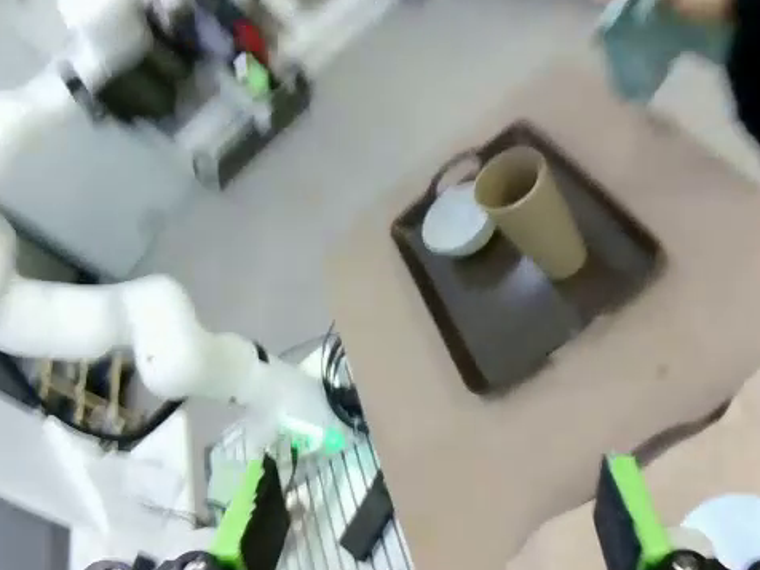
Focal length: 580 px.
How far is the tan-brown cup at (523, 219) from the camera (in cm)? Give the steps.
True size ≈ 7.8 cm
Edge pixels: (501, 231), (564, 199)
Size in the image = √((564 − 501)² + (231 − 199)²) = 71 px
Distance from the camera = focal length × true size / size in the image = 580 × 7.8 / 71 = 63.7 cm
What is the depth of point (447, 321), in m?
0.780
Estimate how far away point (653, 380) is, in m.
0.578
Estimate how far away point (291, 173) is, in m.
3.302
